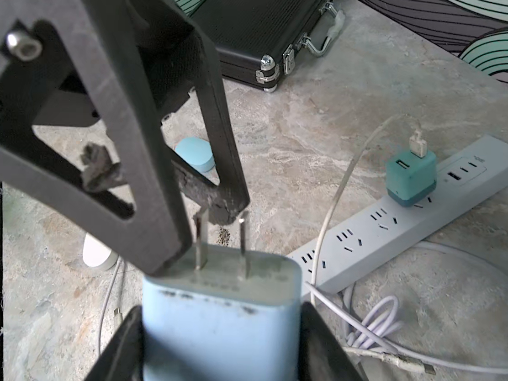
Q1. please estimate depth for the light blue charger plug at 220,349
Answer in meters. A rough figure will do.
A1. The light blue charger plug at 220,349 sits about 0.08 meters away.

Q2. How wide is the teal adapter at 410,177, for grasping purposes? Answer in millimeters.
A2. 49 millimeters

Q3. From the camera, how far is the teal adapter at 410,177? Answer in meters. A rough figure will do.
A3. Estimated at 0.30 meters.

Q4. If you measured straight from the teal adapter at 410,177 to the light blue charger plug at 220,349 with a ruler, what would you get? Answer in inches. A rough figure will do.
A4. Estimated: 11 inches.

